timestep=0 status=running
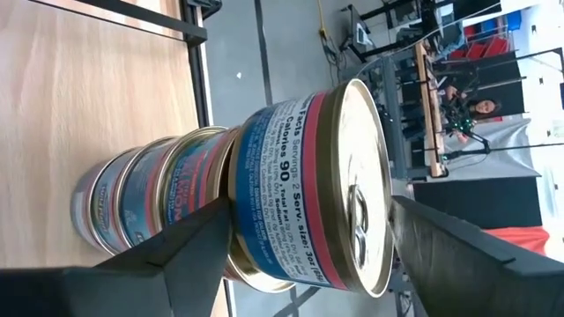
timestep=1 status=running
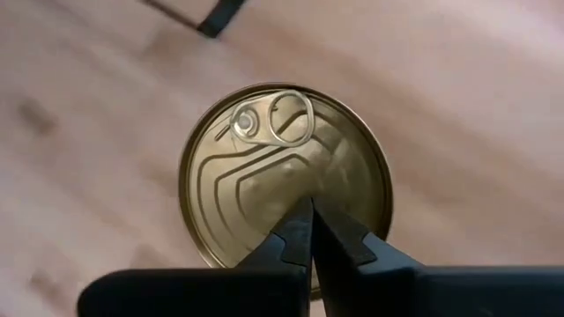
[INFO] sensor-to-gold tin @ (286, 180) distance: 12.3 cm
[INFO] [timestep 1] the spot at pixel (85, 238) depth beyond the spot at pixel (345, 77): 5.0 cm
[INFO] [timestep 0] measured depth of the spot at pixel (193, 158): 13.1 cm
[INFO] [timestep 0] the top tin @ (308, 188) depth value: 9.1 cm
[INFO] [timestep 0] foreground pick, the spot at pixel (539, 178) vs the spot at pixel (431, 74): The spot at pixel (431, 74)
